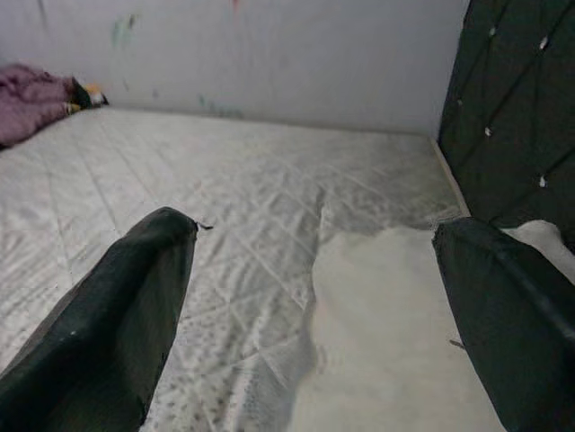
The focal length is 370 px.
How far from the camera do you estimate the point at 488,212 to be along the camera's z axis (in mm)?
727

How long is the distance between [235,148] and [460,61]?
2.287ft

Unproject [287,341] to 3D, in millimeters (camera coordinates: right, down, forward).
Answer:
(-3, 187, 524)

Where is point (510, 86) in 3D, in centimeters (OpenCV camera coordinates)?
(41.8, -23.6, 69.3)

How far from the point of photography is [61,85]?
1.35m

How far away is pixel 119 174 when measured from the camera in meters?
0.95

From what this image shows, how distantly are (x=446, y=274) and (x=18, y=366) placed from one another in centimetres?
9.3

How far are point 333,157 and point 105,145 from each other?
69.8cm

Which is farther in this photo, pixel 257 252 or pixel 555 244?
pixel 257 252

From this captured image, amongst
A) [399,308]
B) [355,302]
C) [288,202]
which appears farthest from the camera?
[288,202]

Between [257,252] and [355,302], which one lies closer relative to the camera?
[355,302]

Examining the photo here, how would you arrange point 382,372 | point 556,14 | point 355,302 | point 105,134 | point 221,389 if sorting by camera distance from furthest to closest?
point 105,134 > point 556,14 > point 221,389 > point 355,302 > point 382,372

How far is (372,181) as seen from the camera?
3.112 ft

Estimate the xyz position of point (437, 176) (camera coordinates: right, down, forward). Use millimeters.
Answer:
(389, -92, 970)

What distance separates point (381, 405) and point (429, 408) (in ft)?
0.12

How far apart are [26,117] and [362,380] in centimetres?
138.1

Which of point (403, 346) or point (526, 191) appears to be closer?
point (403, 346)

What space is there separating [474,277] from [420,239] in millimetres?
425

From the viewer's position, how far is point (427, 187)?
92.2 centimetres

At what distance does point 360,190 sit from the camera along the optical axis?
906mm

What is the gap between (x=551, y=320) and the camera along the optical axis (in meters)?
0.06

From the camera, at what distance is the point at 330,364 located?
0.35m

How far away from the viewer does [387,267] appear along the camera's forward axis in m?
0.44
